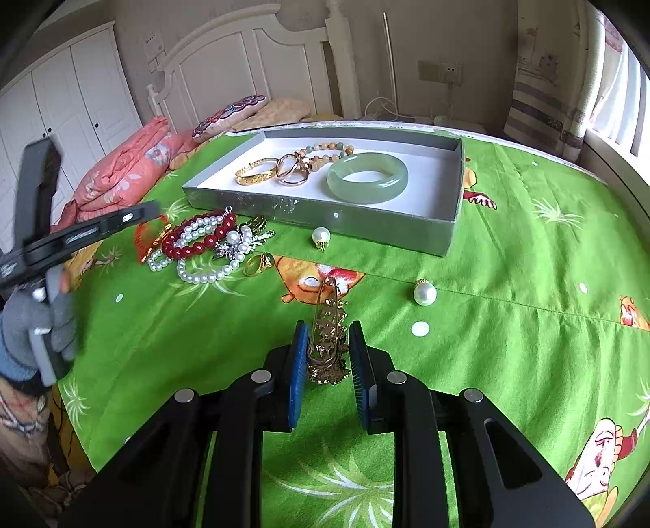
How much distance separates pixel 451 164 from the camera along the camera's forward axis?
23.7 cm

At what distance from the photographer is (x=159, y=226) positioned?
0.266 meters

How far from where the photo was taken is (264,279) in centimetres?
17.6

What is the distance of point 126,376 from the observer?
13.3cm

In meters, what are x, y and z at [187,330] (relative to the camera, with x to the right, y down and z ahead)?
(-0.100, 0.044, 0.156)

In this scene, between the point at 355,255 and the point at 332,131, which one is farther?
the point at 332,131

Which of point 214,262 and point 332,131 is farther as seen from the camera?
point 332,131

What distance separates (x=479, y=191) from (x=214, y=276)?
25.7cm

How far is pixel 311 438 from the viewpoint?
10.1 cm

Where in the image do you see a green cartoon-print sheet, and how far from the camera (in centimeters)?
(508, 252), 15.3 centimeters

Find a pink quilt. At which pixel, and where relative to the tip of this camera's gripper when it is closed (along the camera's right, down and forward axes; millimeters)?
[122, 179], offset (-865, -413, 613)

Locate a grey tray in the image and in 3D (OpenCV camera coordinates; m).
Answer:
(325, 213), at (-0.001, -0.041, 0.183)

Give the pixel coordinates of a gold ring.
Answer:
(258,264)

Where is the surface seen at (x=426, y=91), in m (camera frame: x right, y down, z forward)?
(0.395, -0.704, 0.757)

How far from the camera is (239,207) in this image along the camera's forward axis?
0.228 m

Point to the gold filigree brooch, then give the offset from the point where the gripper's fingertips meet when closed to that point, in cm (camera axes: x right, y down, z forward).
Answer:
[328,333], offset (0.0, -0.3, -0.4)

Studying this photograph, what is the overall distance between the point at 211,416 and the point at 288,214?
0.167 metres

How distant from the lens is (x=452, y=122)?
29.93 inches

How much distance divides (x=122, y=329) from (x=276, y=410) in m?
0.197

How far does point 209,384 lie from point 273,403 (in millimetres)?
82

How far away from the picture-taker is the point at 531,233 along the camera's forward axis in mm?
161

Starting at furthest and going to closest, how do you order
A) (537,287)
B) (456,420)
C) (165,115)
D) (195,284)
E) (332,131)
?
(165,115) > (332,131) > (195,284) > (537,287) > (456,420)
